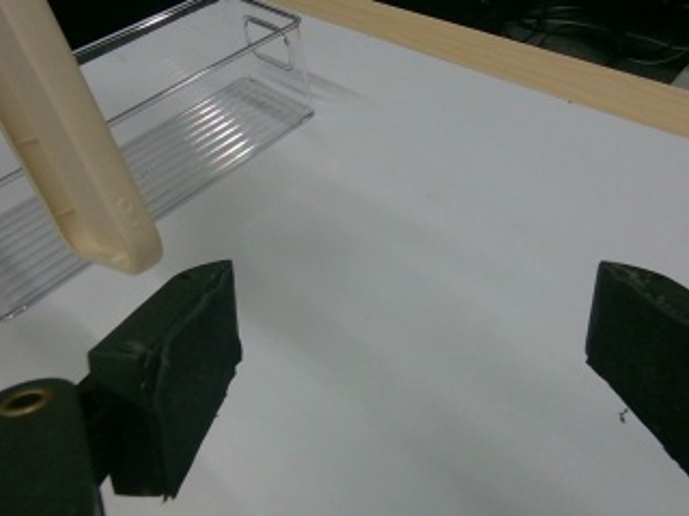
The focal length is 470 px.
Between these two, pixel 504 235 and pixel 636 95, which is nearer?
pixel 504 235

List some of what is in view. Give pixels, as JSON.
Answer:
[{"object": "clear tray", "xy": [134, 162]}]

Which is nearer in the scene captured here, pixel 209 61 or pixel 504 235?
pixel 504 235

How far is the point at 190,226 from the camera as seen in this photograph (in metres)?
0.304

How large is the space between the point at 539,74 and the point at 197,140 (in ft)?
0.971

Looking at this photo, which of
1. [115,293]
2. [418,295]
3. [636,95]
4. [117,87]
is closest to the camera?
[418,295]

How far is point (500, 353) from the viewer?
0.729ft

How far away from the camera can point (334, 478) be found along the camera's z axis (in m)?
0.197

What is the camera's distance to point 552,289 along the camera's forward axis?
9.49 inches

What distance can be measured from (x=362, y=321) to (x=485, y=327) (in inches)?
2.46

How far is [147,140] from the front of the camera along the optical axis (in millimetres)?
367

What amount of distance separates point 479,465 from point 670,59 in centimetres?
173.1

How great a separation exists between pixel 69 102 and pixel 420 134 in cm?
24.5

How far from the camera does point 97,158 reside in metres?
0.142

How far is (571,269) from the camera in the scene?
0.810 feet

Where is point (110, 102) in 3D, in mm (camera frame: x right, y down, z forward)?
(-200, -134, 412)

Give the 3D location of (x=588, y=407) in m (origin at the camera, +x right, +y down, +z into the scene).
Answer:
(0.108, 0.066, 0.201)

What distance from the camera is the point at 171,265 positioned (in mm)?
285
